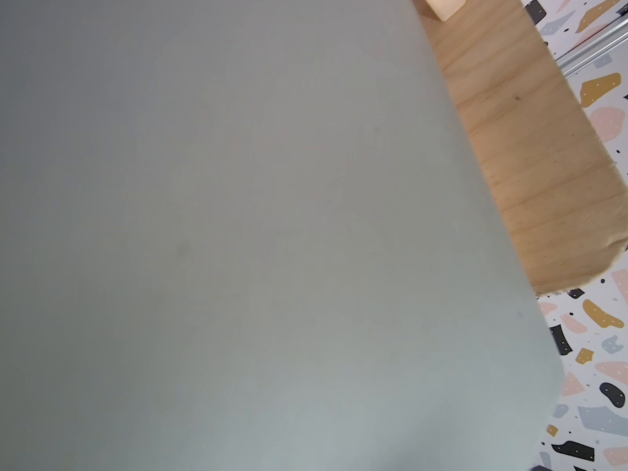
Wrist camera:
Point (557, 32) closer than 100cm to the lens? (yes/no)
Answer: yes
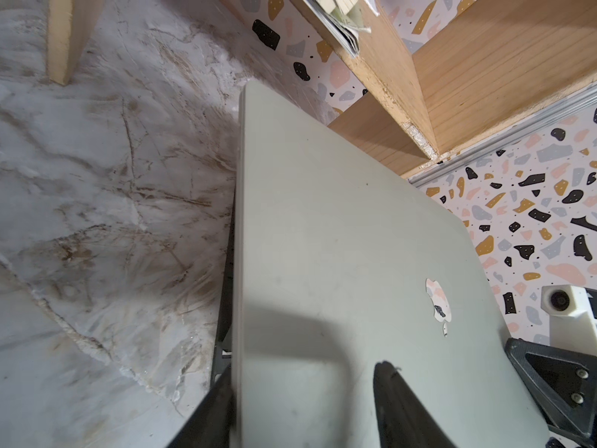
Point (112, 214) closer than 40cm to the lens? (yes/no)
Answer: yes
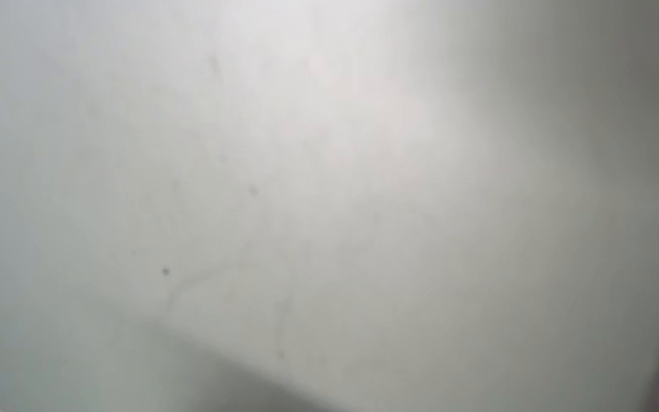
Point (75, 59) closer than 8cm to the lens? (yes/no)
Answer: yes
